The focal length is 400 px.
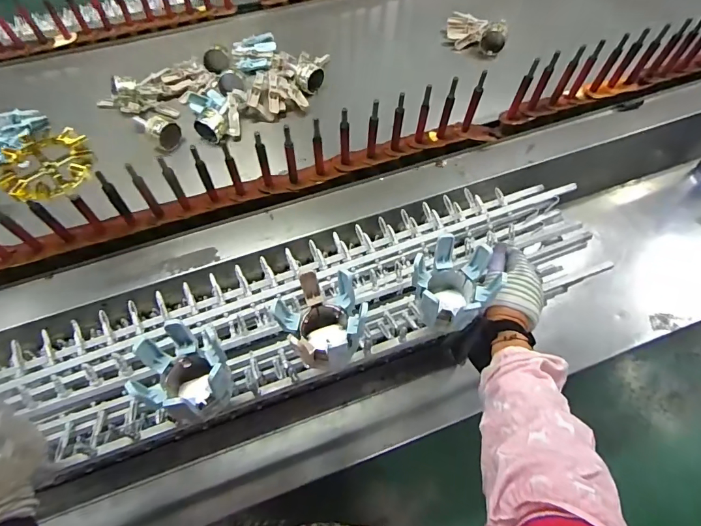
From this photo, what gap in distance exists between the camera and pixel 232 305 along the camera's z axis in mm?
667

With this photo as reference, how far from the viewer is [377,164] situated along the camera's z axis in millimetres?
788

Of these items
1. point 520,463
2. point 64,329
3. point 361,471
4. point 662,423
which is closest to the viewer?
point 520,463

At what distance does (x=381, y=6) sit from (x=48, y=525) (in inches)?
57.50

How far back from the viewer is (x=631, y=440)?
61.08 inches

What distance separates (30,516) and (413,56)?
55.23 inches

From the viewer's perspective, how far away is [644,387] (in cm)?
153.6

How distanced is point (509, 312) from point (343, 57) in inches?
37.17

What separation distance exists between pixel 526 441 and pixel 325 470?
463mm

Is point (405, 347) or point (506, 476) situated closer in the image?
point (506, 476)

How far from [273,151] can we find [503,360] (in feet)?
2.16

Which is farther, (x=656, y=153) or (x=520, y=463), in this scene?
(x=656, y=153)

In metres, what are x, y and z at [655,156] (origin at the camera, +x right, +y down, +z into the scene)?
(0.751, -0.265, 1.025)

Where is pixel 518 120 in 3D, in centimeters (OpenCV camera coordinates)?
(34.3, -29.4, 83.7)

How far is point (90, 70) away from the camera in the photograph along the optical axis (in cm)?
100.4

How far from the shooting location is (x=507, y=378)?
0.47 meters

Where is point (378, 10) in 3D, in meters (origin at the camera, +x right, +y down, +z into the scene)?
(0.083, -0.772, 1.216)

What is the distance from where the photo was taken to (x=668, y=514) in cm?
167.8

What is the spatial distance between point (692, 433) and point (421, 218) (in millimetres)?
1463

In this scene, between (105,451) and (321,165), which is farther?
(321,165)

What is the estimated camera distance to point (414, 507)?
129.5cm

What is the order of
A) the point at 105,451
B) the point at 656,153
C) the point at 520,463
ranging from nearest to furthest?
the point at 520,463 → the point at 105,451 → the point at 656,153

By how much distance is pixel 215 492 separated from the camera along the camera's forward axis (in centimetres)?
71.6
